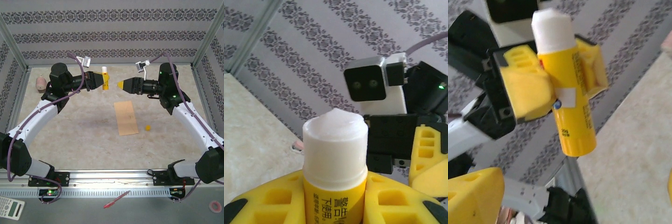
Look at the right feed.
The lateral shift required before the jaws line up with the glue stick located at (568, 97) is 0.4 inches left.
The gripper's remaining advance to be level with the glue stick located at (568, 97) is 1.8 inches.
